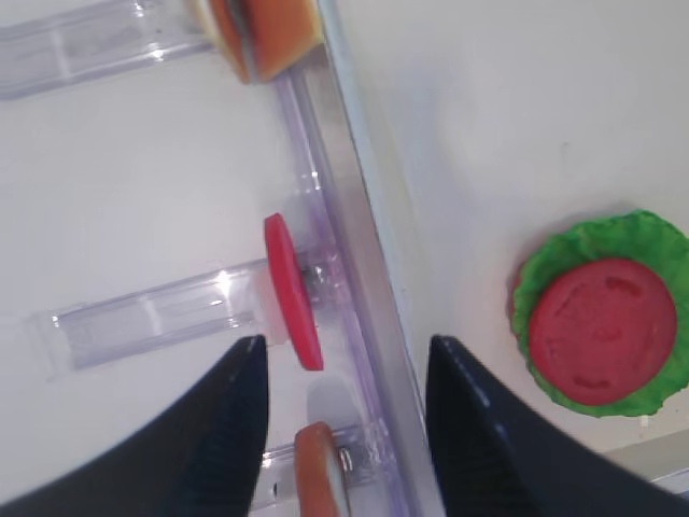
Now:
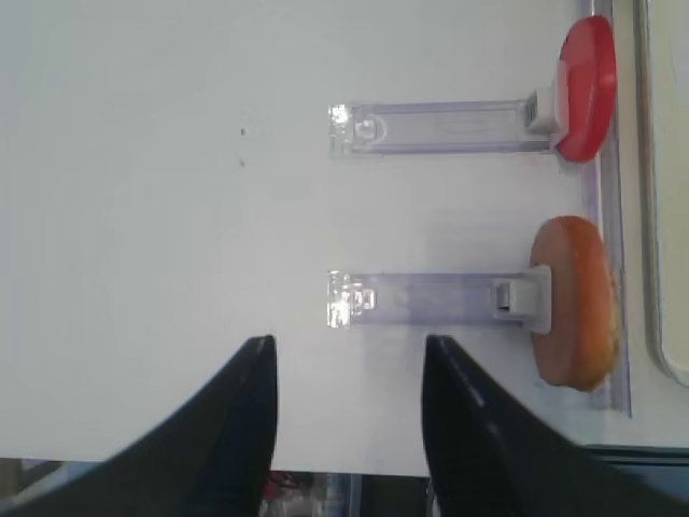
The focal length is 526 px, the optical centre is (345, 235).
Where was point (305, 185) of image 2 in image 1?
[39, 416]
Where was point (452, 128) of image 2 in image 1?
[190, 311]
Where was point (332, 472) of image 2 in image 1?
out of view
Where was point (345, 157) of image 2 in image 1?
[75, 374]
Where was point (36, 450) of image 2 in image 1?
out of view
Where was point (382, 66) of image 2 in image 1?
[84, 258]
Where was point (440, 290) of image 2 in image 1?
hidden
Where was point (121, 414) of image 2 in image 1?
out of view
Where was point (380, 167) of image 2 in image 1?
[121, 373]
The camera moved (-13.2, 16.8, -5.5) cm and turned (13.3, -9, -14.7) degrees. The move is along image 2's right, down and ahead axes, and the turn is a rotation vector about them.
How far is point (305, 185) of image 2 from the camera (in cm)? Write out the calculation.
Match in image 1: (39, 416)
Lens distortion: small
With the camera's turn undone = (39, 416) rotated by (-13.3, 9, 14.7) degrees = (68, 465)
Shift in y = 465 - 185 = 280 px
Pixels from centre = 465 - 235 = 230 px
Depth = (focal length · move down - pixels from centre · move ahead) / shift = (526 · 16.8 - 230 · (-5.5)) / 280 = (8836.8 - (-1265)) / 280 = 10101.8 / 280 = 36.1 cm
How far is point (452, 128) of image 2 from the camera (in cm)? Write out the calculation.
Match in image 1: (190, 311)
Lens distortion: small
With the camera's turn undone = (190, 311) rotated by (-13.3, 9, 14.7) degrees = (240, 403)
Shift in y = 403 - 128 = 275 px
Pixels from centre = 403 - 235 = 168 px
Depth = (focal length · move down - pixels from centre · move ahead) / shift = (526 · 16.8 - 168 · (-5.5)) / 275 = (8836.8 - (-924)) / 275 = 9760.8 / 275 = 35.5 cm
